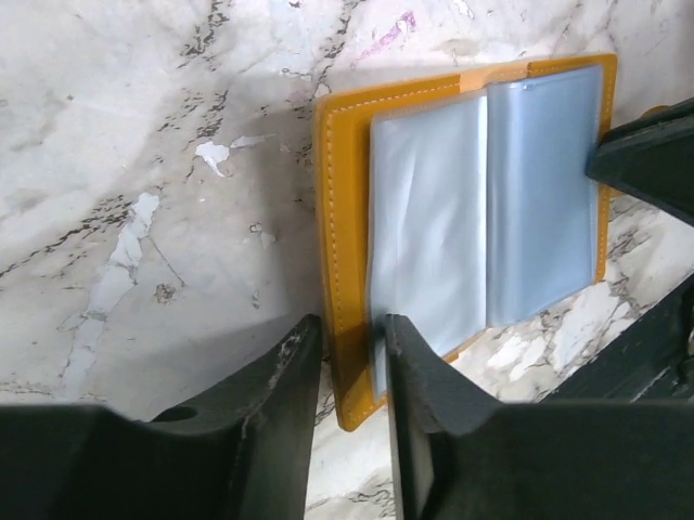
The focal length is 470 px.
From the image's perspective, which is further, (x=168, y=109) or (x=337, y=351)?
(x=337, y=351)

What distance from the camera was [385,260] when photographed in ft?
0.462

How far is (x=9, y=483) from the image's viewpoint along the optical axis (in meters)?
0.032

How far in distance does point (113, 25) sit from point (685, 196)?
0.191 m

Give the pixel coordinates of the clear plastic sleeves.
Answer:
(537, 195)

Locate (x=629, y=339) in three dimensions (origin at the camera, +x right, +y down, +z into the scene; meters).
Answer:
(0.176, 0.050, 0.280)

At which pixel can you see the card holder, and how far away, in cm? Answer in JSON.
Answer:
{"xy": [341, 217], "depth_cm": 12.8}

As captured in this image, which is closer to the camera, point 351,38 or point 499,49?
point 351,38

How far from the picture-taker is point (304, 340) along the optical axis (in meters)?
0.118

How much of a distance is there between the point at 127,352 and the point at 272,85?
79 mm

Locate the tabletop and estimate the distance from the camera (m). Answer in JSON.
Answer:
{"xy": [77, 163], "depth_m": 0.108}

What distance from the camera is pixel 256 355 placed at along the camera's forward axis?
5.73 inches

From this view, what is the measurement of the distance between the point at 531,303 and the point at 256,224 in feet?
0.392

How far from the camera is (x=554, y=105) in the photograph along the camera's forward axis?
167mm

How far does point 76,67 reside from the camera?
0.103 metres

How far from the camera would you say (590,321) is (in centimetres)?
24.7

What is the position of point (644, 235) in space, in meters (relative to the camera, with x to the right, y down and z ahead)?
(0.167, -0.014, 0.251)

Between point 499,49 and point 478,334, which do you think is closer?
point 499,49

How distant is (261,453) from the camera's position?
0.069m

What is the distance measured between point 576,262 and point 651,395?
186mm
